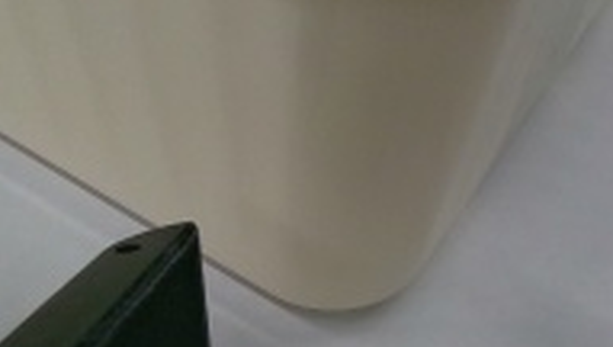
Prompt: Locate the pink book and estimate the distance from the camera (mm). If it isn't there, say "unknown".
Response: unknown

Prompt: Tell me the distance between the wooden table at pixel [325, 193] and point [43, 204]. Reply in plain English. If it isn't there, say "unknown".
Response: unknown

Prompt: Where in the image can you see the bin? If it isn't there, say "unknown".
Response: [190, 49]

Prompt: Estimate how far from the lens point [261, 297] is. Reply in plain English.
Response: The range from the camera to point [261, 297] is 152 millimeters.

